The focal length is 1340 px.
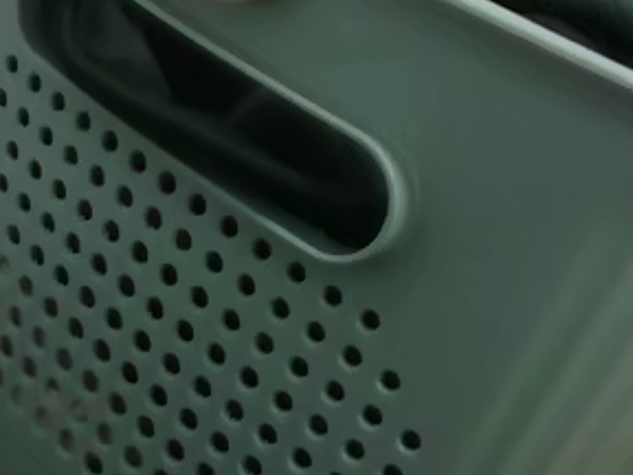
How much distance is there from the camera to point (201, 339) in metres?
0.33

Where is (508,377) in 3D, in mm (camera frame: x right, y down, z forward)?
(41, 30, 295)

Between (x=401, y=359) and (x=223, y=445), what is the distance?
0.06 metres

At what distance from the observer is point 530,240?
0.28 metres

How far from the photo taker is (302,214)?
31.0 centimetres

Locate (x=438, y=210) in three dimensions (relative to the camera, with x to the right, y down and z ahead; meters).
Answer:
(0.026, -0.006, 0.289)

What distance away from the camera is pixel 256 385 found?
0.33 meters

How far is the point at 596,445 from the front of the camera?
30.9 centimetres

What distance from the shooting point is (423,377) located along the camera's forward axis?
0.30 meters

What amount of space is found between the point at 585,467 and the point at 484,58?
0.326ft

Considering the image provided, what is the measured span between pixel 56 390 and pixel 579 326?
14.9cm

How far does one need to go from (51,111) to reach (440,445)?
13.0 centimetres

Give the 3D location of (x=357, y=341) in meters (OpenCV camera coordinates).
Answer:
(0.009, 0.024, 0.308)

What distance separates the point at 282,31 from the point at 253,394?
90mm

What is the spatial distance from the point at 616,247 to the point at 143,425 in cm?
13.7

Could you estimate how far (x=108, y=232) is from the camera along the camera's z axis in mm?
343

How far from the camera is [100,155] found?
33.5 centimetres

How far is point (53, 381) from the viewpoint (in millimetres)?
364
